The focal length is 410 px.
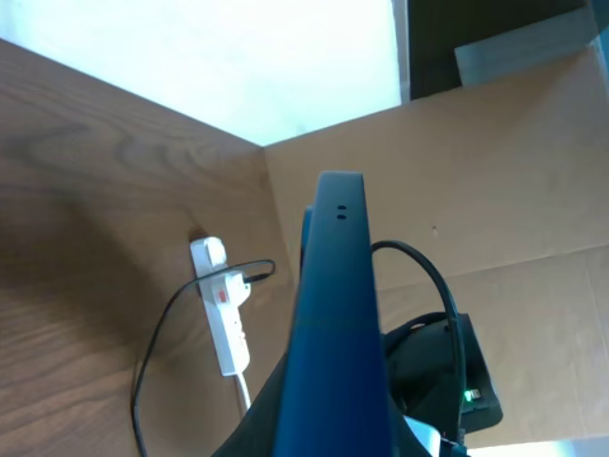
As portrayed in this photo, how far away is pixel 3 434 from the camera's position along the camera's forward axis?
0.31m

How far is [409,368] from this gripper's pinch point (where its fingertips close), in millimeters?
178

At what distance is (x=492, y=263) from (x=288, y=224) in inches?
19.11

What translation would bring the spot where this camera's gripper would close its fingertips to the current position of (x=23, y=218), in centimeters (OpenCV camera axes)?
(-24.8, -4.2, 27.4)

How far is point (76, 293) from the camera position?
406mm

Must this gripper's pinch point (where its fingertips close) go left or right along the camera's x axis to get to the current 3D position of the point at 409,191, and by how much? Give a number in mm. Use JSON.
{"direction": "right", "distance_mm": 237}

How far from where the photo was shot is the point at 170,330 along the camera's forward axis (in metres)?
0.53

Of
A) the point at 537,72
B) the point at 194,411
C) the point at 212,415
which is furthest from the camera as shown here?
the point at 537,72

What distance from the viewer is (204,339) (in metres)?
0.60

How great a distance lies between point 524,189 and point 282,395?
3.076 feet

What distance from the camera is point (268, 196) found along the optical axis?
3.301 ft

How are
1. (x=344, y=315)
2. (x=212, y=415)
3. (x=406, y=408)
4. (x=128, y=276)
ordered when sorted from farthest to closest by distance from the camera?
(x=212, y=415)
(x=128, y=276)
(x=406, y=408)
(x=344, y=315)

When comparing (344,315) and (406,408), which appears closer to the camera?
(344,315)

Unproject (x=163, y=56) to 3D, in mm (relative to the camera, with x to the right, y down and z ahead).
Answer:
(-164, -200, 488)

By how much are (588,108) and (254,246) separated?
2.450 feet

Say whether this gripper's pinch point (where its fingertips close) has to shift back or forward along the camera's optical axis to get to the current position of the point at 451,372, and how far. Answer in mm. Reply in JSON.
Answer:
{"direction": "forward", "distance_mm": 141}

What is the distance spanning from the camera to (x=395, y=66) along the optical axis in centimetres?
68.8

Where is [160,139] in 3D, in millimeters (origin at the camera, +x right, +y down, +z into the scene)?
(-208, -130, 611)

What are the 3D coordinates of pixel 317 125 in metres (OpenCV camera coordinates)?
(0.032, -0.240, 0.958)

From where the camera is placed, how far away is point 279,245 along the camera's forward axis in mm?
1007

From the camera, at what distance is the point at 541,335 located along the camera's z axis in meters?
0.87

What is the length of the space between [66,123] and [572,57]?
36.01 inches

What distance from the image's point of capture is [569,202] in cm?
84.0

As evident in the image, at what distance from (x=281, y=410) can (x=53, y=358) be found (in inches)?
14.84

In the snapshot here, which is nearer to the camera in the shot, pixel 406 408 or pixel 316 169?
pixel 406 408

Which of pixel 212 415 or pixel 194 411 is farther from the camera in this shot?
pixel 212 415

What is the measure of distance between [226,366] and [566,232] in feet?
2.43
